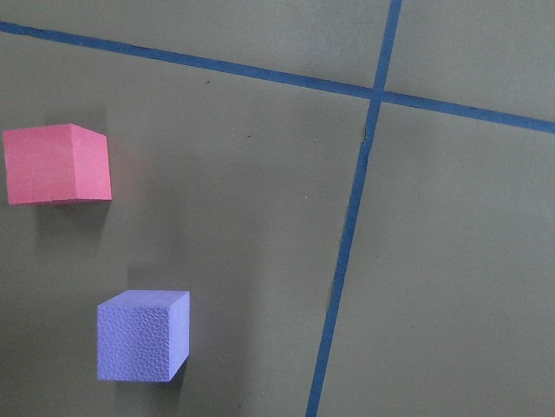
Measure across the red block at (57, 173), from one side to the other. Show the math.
Real size ≈ 6.3 cm
Opposite edges: (55, 125), (59, 201)
Apparent size = √((59 - 55)² + (201 - 125)²) = 76 px
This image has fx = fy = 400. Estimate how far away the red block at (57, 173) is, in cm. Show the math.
Distance from the camera = focal length × real size / apparent size = 400 × 6.3 / 76 = 33.2 cm
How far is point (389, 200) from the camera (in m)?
0.373
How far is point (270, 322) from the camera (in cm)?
37.8
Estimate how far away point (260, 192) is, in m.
0.379
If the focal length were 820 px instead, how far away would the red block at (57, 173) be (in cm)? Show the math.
Distance from the camera = focal length × real size / apparent size = 820 × 6.3 / 76 = 68.0 cm
